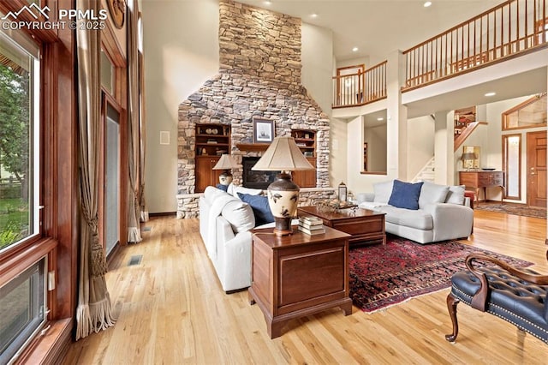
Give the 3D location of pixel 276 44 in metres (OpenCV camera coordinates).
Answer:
(0.06, -3.92, 7.32)

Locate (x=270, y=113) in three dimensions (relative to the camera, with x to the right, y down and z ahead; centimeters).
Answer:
(-11, -192, 716)

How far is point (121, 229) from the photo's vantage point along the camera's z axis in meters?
3.70

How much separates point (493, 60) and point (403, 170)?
2982mm

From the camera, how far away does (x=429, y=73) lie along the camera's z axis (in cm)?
596

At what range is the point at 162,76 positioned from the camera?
6.14 meters

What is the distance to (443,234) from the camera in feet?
12.5

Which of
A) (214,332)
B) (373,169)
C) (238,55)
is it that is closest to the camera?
(214,332)

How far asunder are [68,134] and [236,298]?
1775 mm

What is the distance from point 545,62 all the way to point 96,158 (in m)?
6.03

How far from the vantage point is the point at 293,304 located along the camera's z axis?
1821 mm

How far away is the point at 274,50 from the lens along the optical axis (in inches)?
288

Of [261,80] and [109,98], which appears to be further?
[261,80]

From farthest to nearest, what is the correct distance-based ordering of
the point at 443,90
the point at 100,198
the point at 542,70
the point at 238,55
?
the point at 238,55
the point at 443,90
the point at 542,70
the point at 100,198

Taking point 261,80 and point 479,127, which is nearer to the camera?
point 261,80

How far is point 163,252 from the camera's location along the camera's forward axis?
3.50m

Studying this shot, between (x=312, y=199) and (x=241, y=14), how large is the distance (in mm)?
5397

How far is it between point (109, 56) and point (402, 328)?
419 centimetres

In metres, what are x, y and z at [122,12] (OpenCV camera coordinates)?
(-1.99, -2.23, 3.37)

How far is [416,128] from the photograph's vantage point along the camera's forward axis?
8852 mm

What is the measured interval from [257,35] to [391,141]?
467 centimetres

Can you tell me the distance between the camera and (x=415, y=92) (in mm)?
6273

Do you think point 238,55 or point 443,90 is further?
point 238,55
